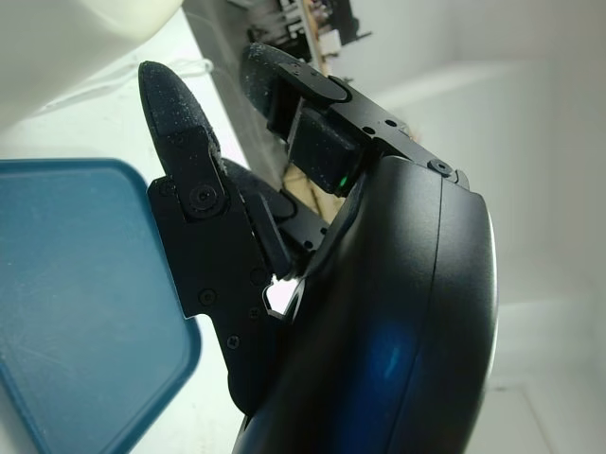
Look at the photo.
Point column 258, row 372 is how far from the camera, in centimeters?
6.8 cm.

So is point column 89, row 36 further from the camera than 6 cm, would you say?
Yep.

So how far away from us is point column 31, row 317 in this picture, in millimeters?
194 mm.

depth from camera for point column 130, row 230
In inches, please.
11.2 in.

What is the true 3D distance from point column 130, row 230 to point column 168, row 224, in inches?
9.8 in.

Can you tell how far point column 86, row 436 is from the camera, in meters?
0.207 m.

